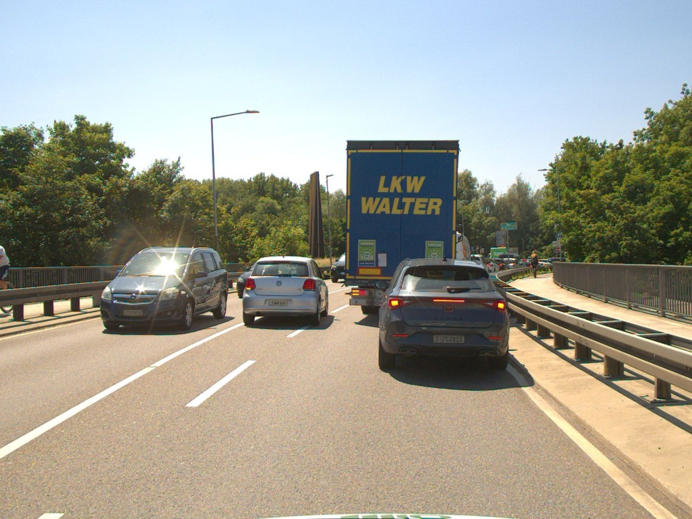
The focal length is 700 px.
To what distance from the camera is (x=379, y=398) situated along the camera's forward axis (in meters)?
7.69

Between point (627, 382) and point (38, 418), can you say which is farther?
point (627, 382)

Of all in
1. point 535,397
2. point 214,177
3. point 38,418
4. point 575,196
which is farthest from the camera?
point 575,196

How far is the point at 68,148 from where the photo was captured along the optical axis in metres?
39.1

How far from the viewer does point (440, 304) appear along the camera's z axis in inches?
339

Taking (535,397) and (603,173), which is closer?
(535,397)

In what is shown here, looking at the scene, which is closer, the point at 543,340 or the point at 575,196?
the point at 543,340

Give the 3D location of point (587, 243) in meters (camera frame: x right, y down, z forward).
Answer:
(16.42, -1.02, 47.24)

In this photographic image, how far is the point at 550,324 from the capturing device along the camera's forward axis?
10.0 meters

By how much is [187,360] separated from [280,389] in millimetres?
2638

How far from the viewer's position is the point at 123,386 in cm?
796

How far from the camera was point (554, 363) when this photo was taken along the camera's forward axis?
364 inches

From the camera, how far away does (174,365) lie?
9434 mm

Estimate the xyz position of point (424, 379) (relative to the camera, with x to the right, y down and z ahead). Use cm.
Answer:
(98, 141, 864)

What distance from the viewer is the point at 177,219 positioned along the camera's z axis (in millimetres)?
36302

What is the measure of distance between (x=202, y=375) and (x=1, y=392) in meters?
2.25

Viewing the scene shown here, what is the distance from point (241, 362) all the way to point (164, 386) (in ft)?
5.98

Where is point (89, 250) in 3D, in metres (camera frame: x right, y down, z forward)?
(-12.35, -0.42, 33.90)

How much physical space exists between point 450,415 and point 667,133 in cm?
6732

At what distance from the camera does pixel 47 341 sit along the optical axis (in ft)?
39.8

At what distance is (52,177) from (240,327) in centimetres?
2609

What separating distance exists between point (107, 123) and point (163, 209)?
6.52m

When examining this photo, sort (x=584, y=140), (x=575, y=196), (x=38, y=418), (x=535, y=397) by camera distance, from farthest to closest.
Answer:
(x=584, y=140), (x=575, y=196), (x=535, y=397), (x=38, y=418)
